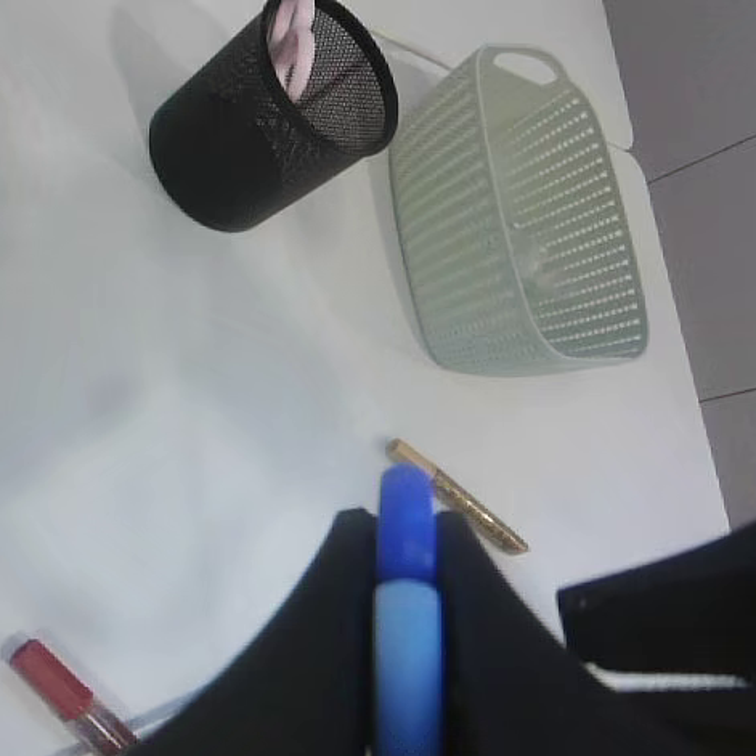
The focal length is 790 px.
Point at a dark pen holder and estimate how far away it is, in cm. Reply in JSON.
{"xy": [236, 151], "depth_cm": 37.1}
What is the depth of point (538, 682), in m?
0.074
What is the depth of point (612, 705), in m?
0.071
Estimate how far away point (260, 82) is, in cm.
34.4
